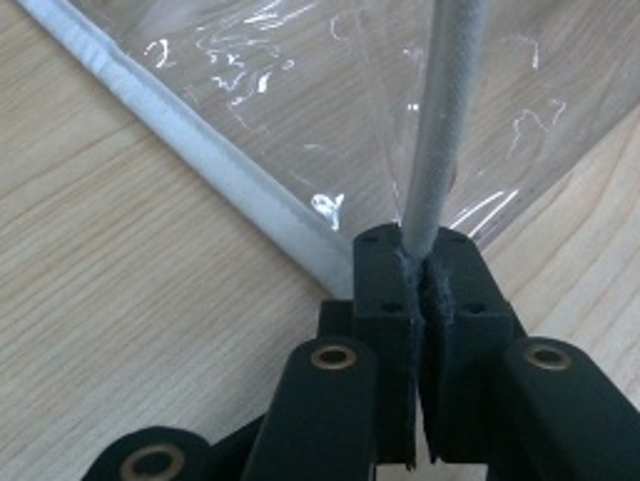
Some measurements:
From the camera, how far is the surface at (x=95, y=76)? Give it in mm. 162
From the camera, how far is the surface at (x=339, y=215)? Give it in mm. 126
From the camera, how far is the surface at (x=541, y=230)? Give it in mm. 126
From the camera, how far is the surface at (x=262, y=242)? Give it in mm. 131
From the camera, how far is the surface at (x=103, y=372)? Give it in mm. 118
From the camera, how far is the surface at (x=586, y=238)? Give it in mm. 124
